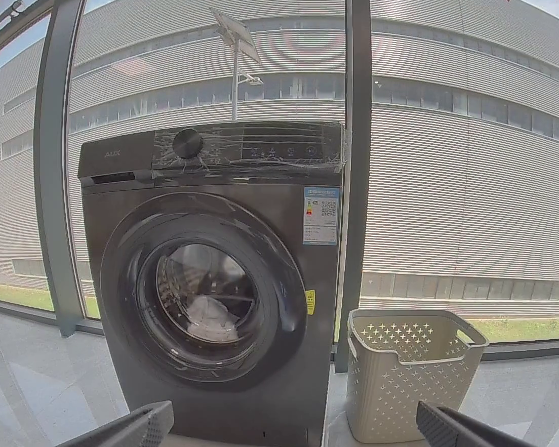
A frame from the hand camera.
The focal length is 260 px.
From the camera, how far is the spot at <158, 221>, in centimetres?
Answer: Maybe 54.1 cm.
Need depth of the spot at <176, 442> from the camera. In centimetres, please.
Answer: Maybe 59.2 cm.
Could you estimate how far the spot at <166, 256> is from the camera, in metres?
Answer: I'd estimate 0.570 m.
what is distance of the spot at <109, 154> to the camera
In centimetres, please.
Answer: That's 53.3 cm.
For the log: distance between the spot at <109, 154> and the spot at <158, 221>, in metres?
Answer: Somewhere around 0.193 m.
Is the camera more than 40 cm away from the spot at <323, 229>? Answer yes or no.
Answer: Yes.
